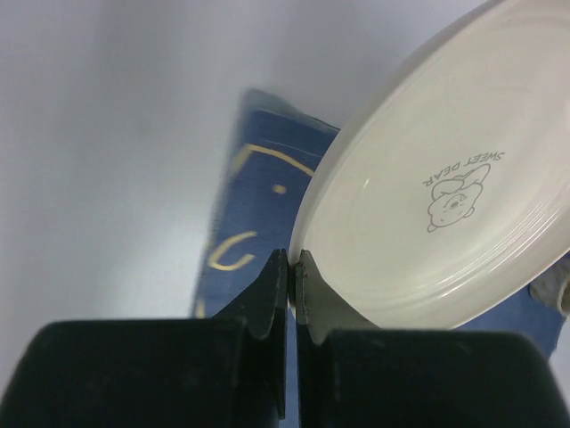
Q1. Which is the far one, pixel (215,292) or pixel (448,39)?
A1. That would be pixel (215,292).

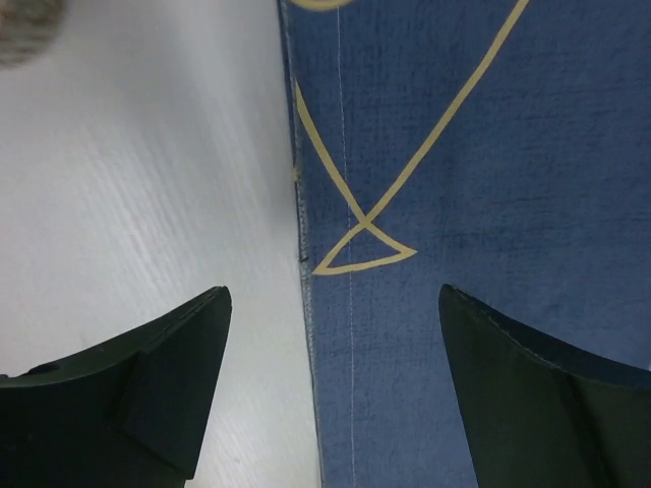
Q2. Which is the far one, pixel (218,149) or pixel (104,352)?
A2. That would be pixel (218,149).

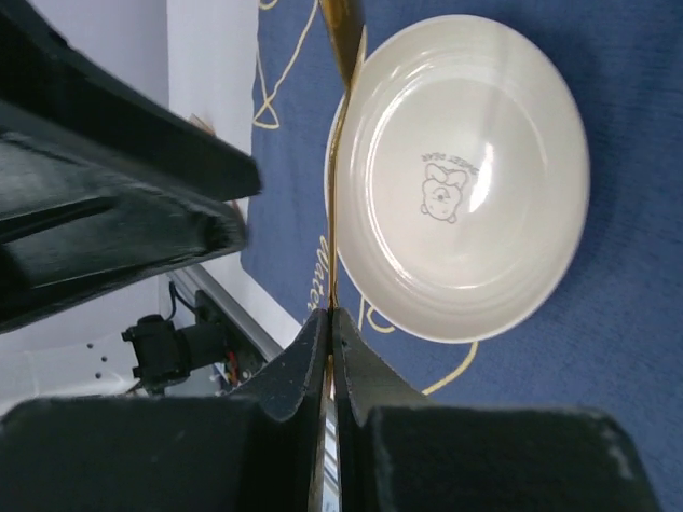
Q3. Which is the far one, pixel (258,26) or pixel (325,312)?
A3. That would be pixel (258,26).

